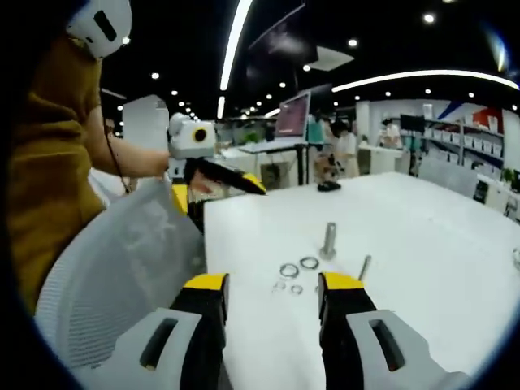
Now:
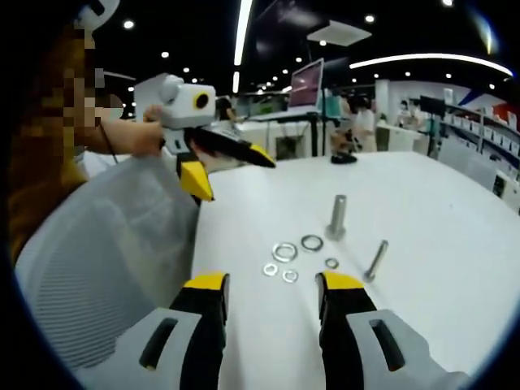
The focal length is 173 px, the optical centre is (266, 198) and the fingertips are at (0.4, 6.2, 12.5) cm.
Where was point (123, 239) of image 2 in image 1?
[138, 262]
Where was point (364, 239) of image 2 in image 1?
[354, 256]
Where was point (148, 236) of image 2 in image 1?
[159, 259]
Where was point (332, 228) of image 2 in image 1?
[325, 250]
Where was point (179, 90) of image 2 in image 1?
[184, 125]
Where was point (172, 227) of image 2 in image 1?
[179, 250]
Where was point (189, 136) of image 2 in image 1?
[193, 165]
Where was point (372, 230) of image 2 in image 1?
[359, 249]
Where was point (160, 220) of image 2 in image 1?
[168, 243]
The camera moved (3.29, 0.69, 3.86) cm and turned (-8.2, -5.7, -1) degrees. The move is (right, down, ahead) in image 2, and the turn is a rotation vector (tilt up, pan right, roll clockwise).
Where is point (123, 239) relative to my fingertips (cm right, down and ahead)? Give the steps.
Match in image 1: (138, 262)
Lens distortion: too large to triangulate
Estimated depth ≈ 17.0 cm
Right of the camera ≈ -19.7 cm
Down from the camera ≈ 5.6 cm
From the fingertips = (right, down, depth) − fingertips = (-19.7, 5.6, 17.0) − (0.4, 6.2, 12.5) = (-20.1, -0.6, 4.5) cm
Would the fingertips close on that exact spot? no
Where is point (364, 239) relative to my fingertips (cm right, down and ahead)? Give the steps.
Match in image 1: (354, 256)
Lens distortion: too large to triangulate
Estimated depth ≈ 23.0 cm
Right of the camera ≈ 15.0 cm
Down from the camera ≈ 6.3 cm
From the fingertips = (right, down, depth) − fingertips = (15.0, 6.3, 23.0) − (0.4, 6.2, 12.5) = (14.6, 0.1, 10.5) cm
Would the fingertips close on that exact spot? no
